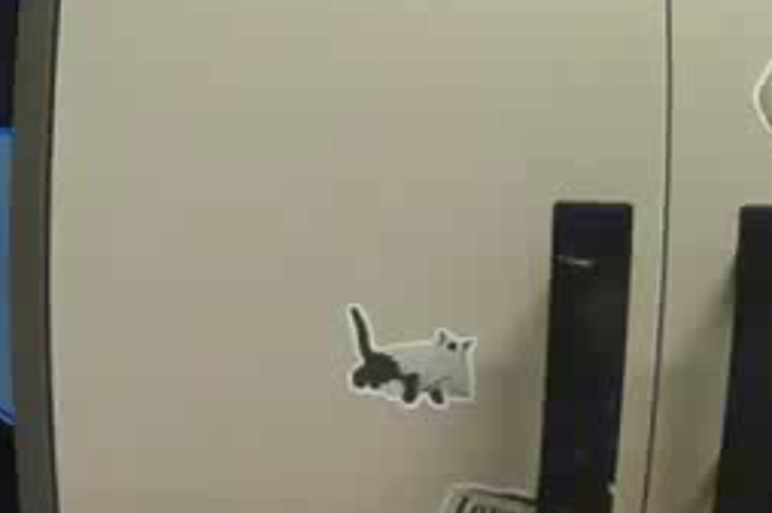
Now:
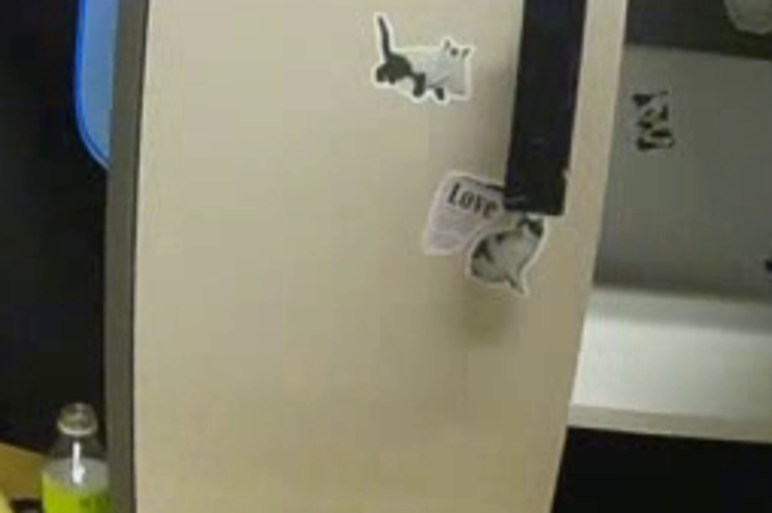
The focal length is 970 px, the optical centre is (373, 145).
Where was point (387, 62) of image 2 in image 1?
[367, 362]
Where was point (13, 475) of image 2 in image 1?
out of view
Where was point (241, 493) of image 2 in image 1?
out of view
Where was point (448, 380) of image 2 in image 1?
out of view
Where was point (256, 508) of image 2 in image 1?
out of view
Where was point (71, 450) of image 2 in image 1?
out of view
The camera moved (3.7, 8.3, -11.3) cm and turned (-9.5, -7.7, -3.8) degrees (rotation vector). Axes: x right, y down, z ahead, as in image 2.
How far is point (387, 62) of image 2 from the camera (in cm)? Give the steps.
In image 1: (367, 362)
Lens distortion: too large to triangulate
Depth ≈ 49.8 cm
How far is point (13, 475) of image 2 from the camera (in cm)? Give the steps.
In image 1: out of view, so can't triangulate
Depth ≈ 97.4 cm
